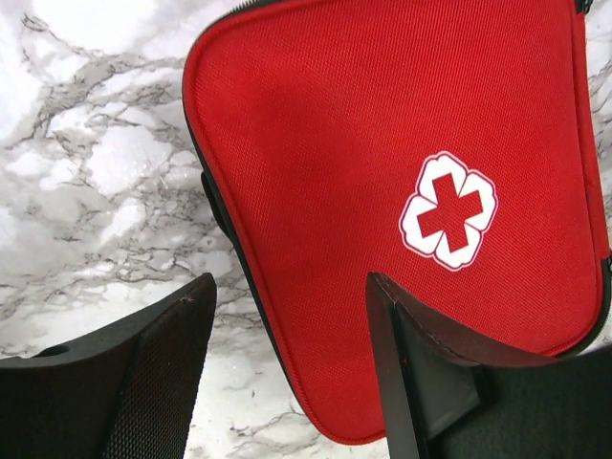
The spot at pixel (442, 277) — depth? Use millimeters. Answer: It's roughly 208 mm from the lens.
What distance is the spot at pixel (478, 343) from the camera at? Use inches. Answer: Maybe 3.1 in.
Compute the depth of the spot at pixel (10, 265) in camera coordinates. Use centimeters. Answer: 25.6 cm or so.
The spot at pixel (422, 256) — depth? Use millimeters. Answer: 201 mm from the camera.
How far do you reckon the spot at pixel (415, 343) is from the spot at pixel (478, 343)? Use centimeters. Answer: I get 1.4 cm.
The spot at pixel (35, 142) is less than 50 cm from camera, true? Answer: yes
